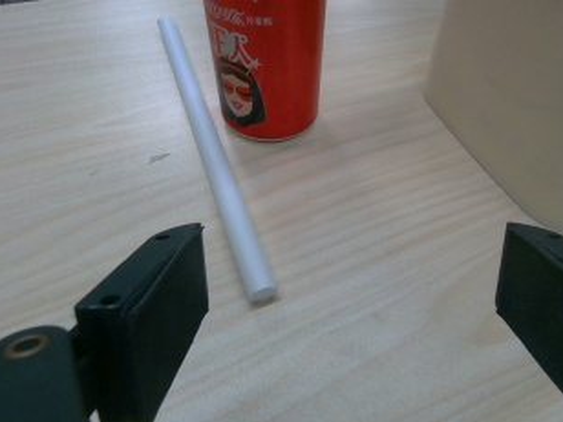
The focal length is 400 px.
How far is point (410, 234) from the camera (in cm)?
19.3
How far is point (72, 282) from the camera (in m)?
0.17
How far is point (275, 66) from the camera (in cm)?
18.3
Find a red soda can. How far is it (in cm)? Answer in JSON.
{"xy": [265, 31], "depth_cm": 16.9}
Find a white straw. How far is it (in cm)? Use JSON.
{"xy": [260, 285], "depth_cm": 16.0}
